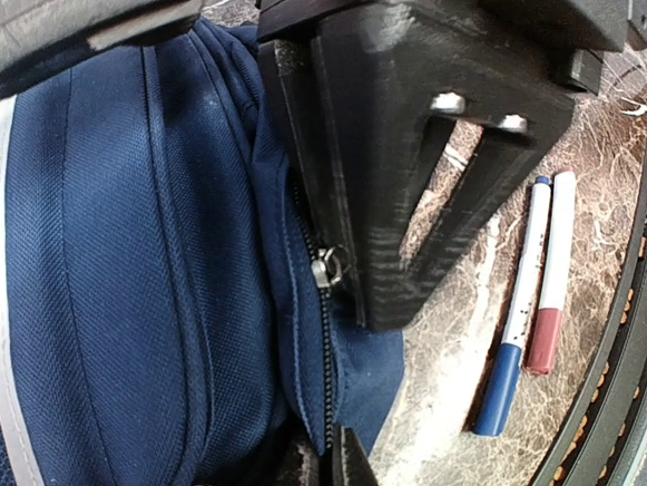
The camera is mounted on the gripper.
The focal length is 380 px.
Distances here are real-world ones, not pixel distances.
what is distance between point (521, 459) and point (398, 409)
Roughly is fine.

66 millimetres.

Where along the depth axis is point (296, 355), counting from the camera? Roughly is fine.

88 millimetres.

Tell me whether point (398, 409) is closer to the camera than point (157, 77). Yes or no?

No.

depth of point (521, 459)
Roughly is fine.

137 millimetres.

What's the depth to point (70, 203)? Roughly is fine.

85 millimetres.

